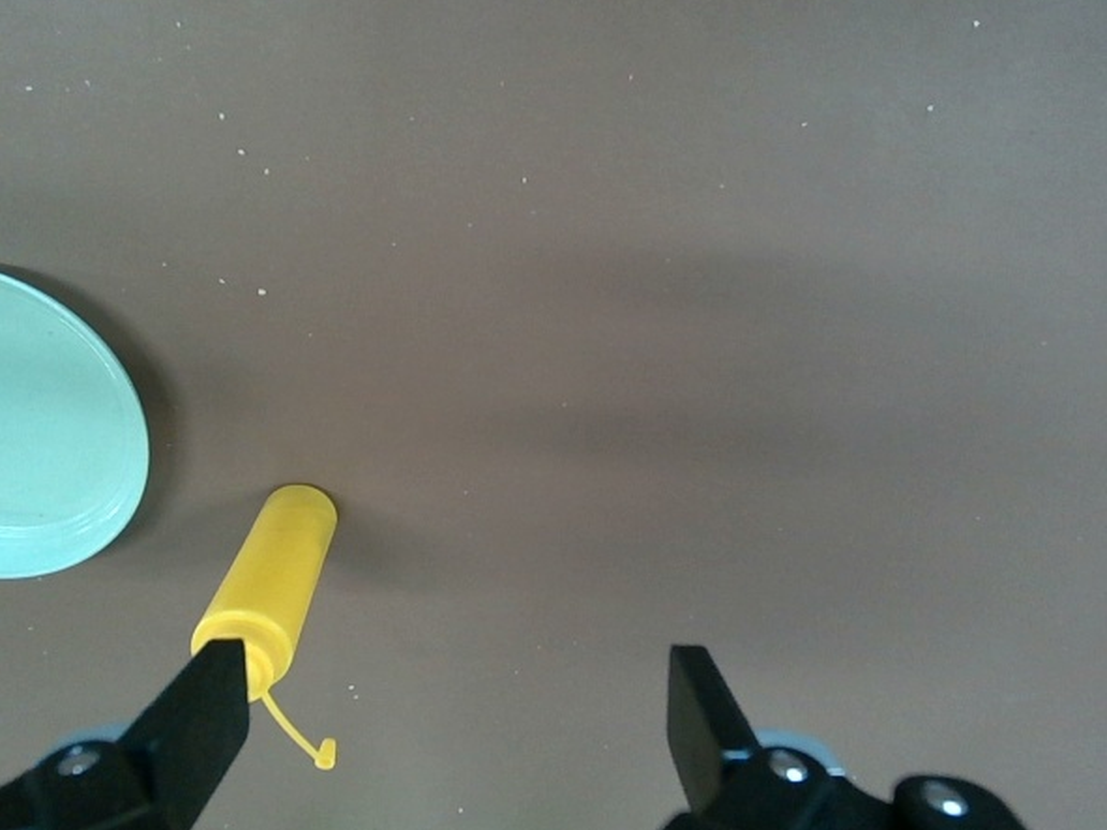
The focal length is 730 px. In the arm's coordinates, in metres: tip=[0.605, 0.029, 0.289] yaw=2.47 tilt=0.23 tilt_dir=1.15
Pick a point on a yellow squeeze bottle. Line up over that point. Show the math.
Yellow squeeze bottle: pixel (259, 604)
Where the gripper would land: (460, 340)
Gap right in the picture ≈ -0.103 m
Gap up in the picture ≈ -0.101 m
Picture right, in the arm's axes = (cos(yaw), sin(yaw)) = (cos(2.47), sin(2.47)) = (-0.783, 0.622)
Picture up, in the arm's axes = (-sin(yaw), cos(yaw)) = (-0.622, -0.783)
Move = gap right × picture right + gap up × picture up = -0.103 × (-0.783, 0.622) + (-0.101) × (-0.622, -0.783) = (0.143, 0.015) m
New position = tip + move = (0.605, 0.029) + (0.143, 0.015) = (0.748, 0.044) m
Length of the move = √(0.143² + 0.015²) = 0.144 m
Lined up already (within 0.02 m)? 0.144 ≥ 0.02, so no
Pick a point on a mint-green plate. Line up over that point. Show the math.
Mint-green plate: pixel (27, 422)
Where the gripper would land: (460, 340)
Gap right in the picture ≈ -0.263 m
Gap up in the picture ≈ -0.043 m
Picture right, in the arm's axes = (cos(yaw), sin(yaw)) = (cos(2.47), sin(2.47)) = (-0.783, 0.622)
Picture up, in the arm's axes = (-sin(yaw), cos(yaw)) = (-0.622, -0.783)
Move = gap right × picture right + gap up × picture up = -0.263 × (-0.783, 0.622) + (-0.043) × (-0.622, -0.783) = (0.233, -0.130) m
New position = tip + move = (0.605, 0.029) + (0.233, -0.130) = (0.838, -0.101) m
Length of the move = √(0.233² + (-0.130)²) = 0.267 m
Lined up already (within 0.02 m)? 0.267 ≥ 0.02, so no
